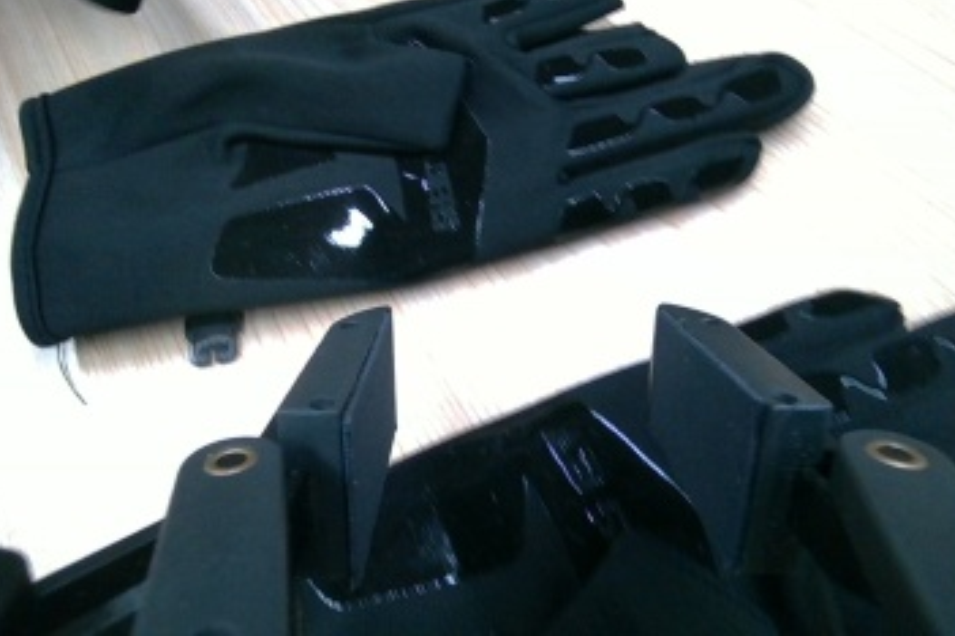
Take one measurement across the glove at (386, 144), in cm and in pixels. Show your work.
Real size ≈ 21.3 cm
Edge pixels: (18, 222), (793, 60)
Size in the image = √((793 − 18)² + (222 − 60)²) = 792 px
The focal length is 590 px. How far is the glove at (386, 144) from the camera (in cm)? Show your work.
Depth = focal length × real size / size in the image = 590 × 21.3 / 792 = 15.9 cm
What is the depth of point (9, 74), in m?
0.202
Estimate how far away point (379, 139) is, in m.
0.162
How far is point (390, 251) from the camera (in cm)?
15.1
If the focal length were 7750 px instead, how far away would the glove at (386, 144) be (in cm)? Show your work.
Depth = focal length × real size / size in the image = 7750 × 21.3 / 792 = 208.4 cm
